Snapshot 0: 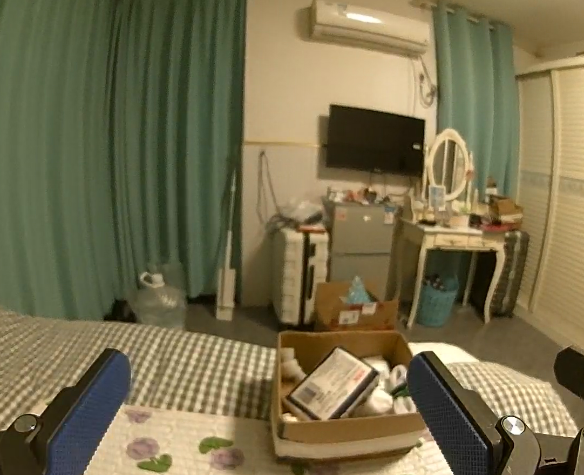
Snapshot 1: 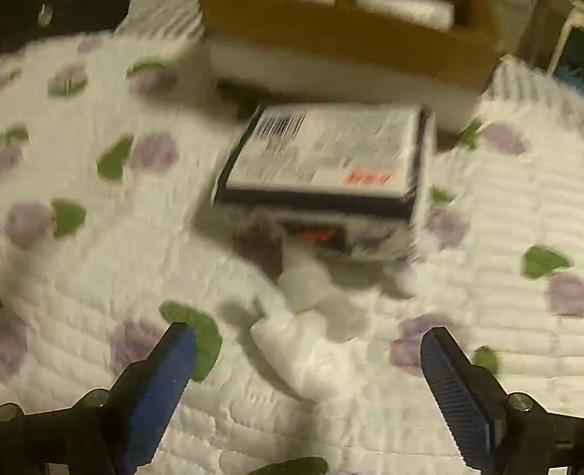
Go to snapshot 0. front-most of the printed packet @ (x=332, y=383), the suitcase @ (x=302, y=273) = the printed packet
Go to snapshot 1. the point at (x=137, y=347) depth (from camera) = 0.17 metres
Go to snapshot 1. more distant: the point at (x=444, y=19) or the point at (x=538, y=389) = the point at (x=444, y=19)
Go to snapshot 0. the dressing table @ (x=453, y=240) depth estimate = 1.99 metres
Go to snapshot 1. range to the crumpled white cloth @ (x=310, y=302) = 0.17 metres
